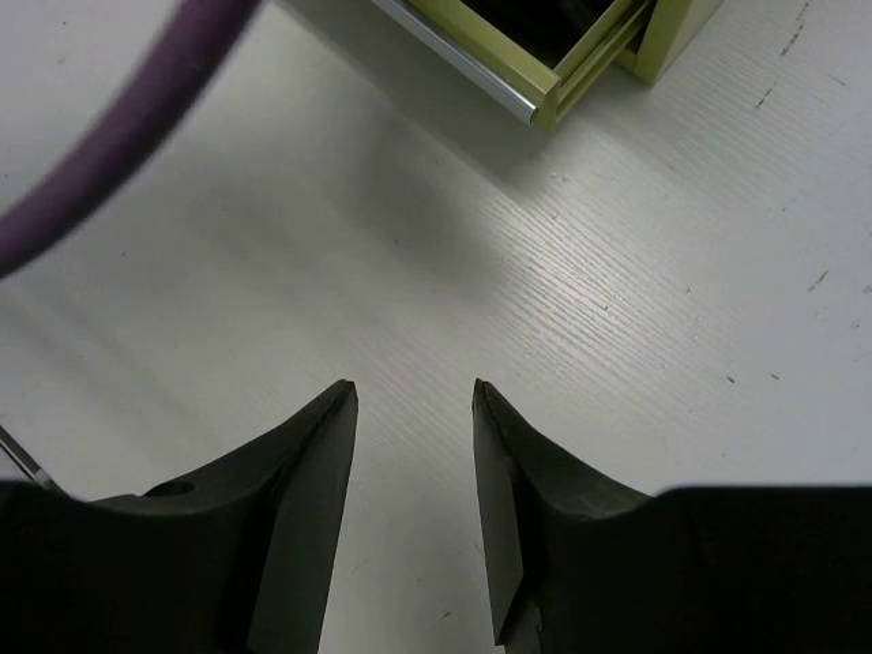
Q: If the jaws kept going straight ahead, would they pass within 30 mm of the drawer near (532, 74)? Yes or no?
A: No
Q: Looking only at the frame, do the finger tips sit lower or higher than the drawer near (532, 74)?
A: Lower
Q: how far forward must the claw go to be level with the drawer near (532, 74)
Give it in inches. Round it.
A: 6
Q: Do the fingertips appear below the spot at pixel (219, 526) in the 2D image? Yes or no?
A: No
